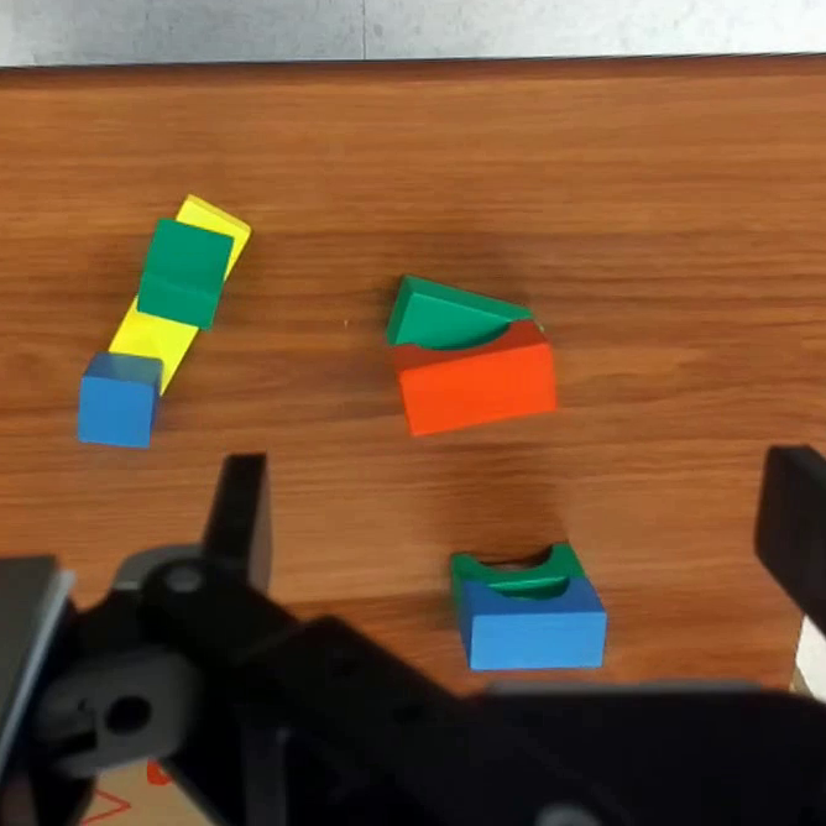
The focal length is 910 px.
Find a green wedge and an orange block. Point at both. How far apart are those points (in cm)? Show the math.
Green wedge: pixel (454, 310), depth ~ 38.4 cm
Orange block: pixel (482, 383), depth ~ 37.5 cm
Difference across the image ~ 3.3 cm
Depth difference = 38.4 - 37.5 = 0.9 cm
Straight-line distance = sqrt(difference across the image**2 + depth difference**2) = sqrt(3.3**2 + 0.9**2) = 3.4 cm
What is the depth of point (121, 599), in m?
0.116
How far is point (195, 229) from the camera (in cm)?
34.2
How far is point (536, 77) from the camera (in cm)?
38.2
